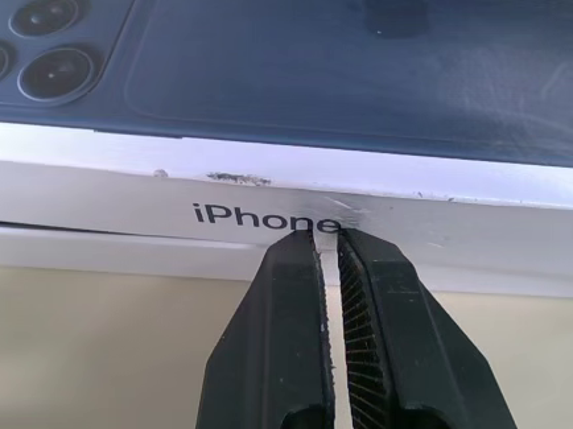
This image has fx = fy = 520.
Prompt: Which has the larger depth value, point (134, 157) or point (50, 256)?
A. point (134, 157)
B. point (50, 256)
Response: B. point (50, 256)

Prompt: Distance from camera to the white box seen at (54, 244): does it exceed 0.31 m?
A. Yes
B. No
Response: B. No

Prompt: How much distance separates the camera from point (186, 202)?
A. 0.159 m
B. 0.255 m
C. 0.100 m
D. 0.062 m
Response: C. 0.100 m

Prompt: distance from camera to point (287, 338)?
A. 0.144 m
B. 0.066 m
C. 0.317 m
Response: B. 0.066 m

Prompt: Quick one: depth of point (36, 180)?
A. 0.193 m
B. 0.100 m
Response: B. 0.100 m

